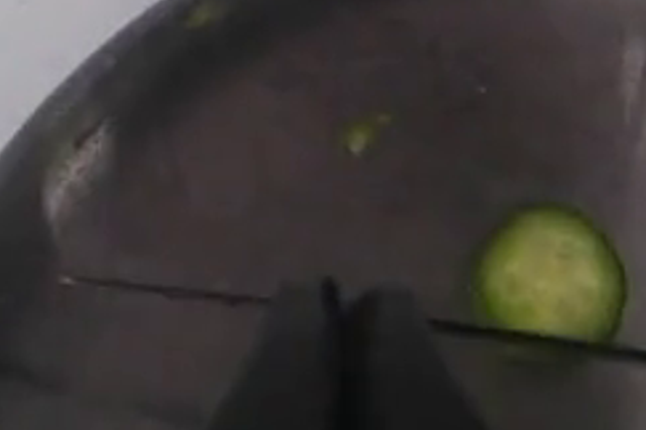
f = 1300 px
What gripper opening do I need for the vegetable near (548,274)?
About 2.8 cm across.
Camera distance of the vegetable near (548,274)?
Approximately 23.6 cm.
